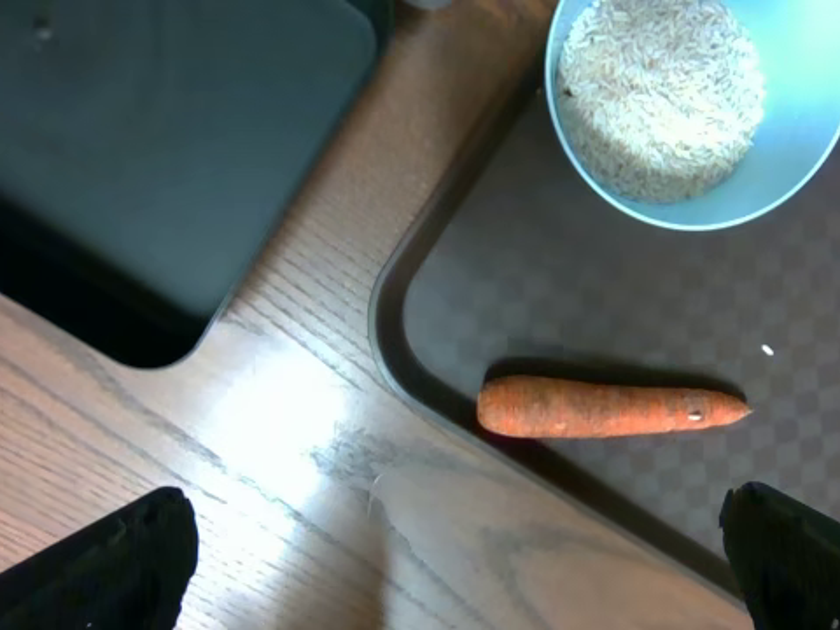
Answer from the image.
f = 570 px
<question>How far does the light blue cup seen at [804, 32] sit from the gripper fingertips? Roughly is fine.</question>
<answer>24cm</answer>
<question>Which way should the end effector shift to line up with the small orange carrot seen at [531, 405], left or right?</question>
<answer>right</answer>
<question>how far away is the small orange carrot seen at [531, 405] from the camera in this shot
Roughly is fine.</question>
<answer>25cm</answer>
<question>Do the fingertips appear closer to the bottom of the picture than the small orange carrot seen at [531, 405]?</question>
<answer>yes</answer>
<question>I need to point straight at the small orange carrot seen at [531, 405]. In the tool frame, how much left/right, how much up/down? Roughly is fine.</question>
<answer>right 3cm, down 7cm</answer>
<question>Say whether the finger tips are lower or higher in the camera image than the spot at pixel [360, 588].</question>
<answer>higher</answer>
